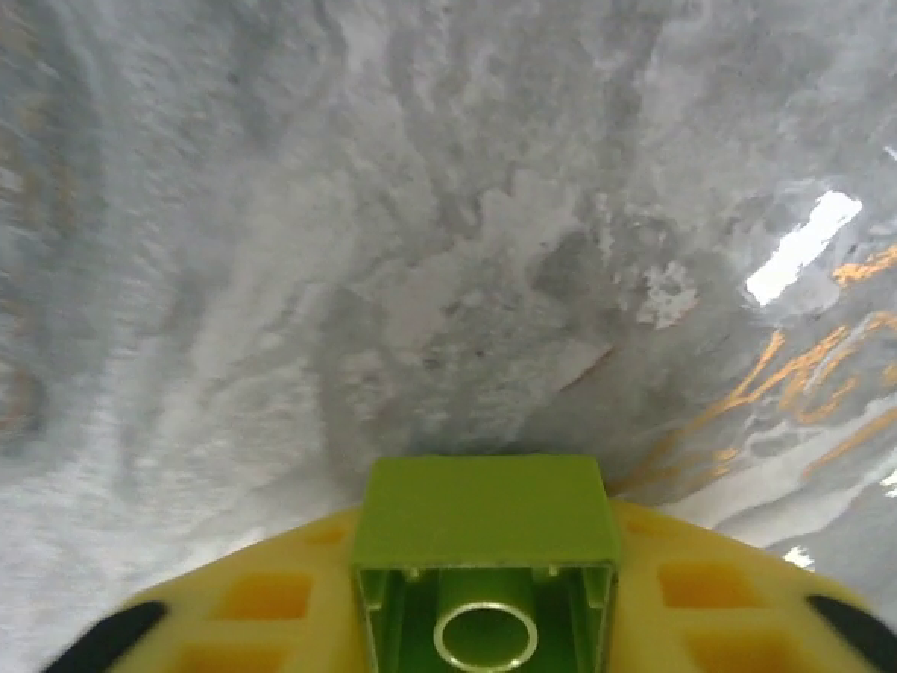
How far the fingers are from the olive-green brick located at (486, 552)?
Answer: Around 24 mm.
